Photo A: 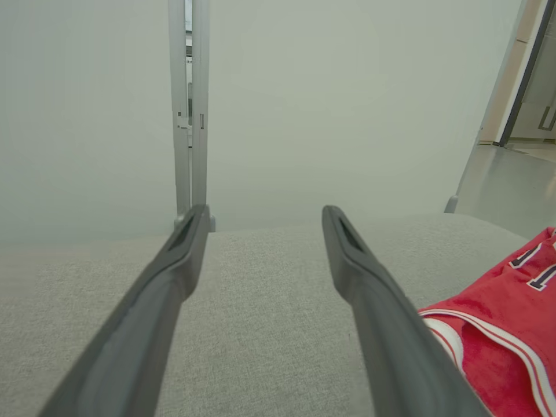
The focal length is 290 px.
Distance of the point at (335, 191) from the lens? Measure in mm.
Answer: Approximately 889mm
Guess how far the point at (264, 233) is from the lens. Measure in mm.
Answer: Approximately 461mm
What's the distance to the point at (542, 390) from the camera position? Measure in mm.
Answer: Approximately 209mm
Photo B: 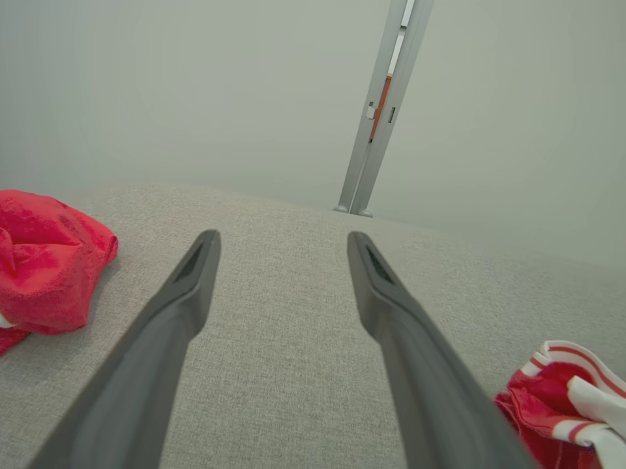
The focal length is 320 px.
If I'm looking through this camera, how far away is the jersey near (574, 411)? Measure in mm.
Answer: Approximately 208mm
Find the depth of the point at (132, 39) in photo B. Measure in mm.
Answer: Approximately 639mm
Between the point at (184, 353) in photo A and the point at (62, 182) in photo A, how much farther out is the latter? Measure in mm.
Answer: Approximately 349mm
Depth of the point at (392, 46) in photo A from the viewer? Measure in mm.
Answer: Approximately 757mm
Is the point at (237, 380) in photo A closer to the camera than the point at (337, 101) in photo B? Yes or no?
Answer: Yes
